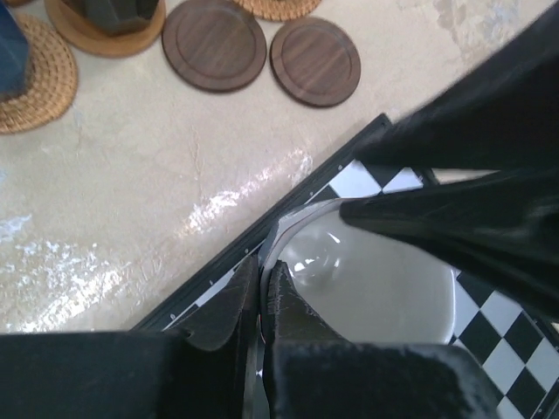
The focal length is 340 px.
Q: Of the point at column 412, row 216 and the point at column 221, row 40, which has the smaller depth?
A: The point at column 412, row 216
Q: How far is the point at column 278, row 84 from where the picture was taken?
A: Approx. 31.1 cm
Q: How far is the point at column 321, row 24 to the point at column 22, row 238?
A: Approx. 31.1 cm
Q: What distance is the point at column 321, row 24 from the camera at?
A: Approx. 32.3 cm
Q: Determine whether the point at column 501, row 350 is positioned at a distance of less than 14 cm from the camera. True or false?
A: False
Q: depth from camera for the point at column 182, row 205
A: Approx. 27.6 cm
Q: Estimate the distance that separates the point at column 501, row 350 and the point at column 412, row 216.
A: Approx. 29.5 cm
